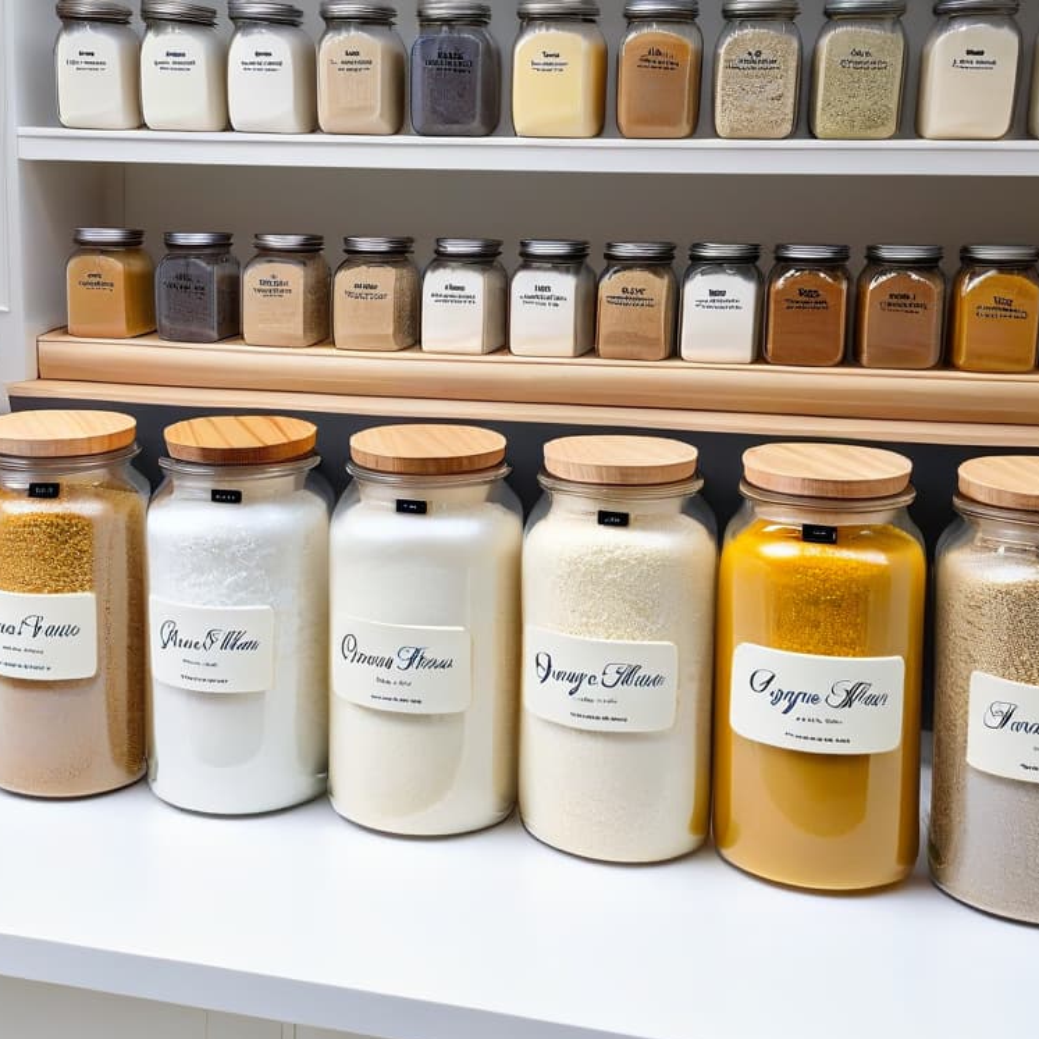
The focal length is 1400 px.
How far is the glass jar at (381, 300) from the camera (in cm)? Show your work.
Edge pixels: (376, 236), (376, 352)
True size ≈ 10.8 cm
Size in the image = 352 − 236 = 116 px
Distance from the camera = focal length × true size ÷ size in the image = 1400 × 10.8 ÷ 116 = 130.3 cm
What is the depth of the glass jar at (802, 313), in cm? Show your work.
Edge pixels: (808, 243), (808, 367)
True size ≈ 10.9 cm
Size in the image = 367 − 243 = 124 px
Distance from the camera = focal length × true size ÷ size in the image = 1400 × 10.9 ÷ 124 = 123.1 cm
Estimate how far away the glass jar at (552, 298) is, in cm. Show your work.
Edge pixels: (552, 239), (552, 358)
True size ≈ 10.8 cm
Size in the image = 358 − 239 = 119 px
Distance from the camera = focal length × true size ÷ size in the image = 1400 × 10.8 ÷ 119 = 127.1 cm
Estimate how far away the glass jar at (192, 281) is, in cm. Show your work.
Edge pixels: (199, 231), (199, 344)
True size ≈ 10.8 cm
Size in the image = 344 − 231 = 113 px
Distance from the camera = focal length × true size ÷ size in the image = 1400 × 10.8 ÷ 113 = 133.8 cm
